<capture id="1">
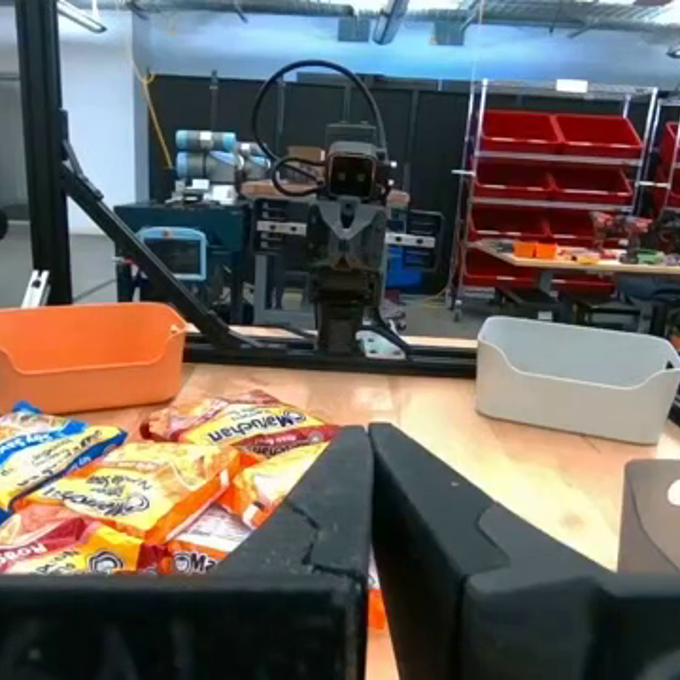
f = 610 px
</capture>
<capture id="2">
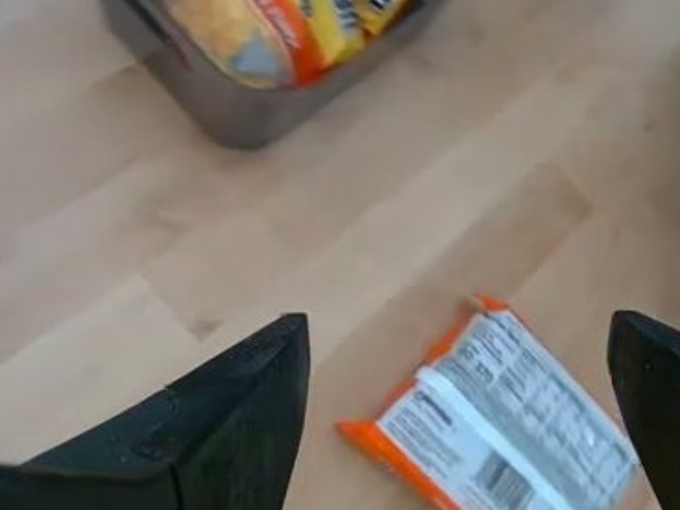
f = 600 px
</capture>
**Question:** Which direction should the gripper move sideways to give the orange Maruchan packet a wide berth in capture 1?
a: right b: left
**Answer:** a: right

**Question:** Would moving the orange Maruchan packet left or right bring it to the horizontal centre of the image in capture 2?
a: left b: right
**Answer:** a: left

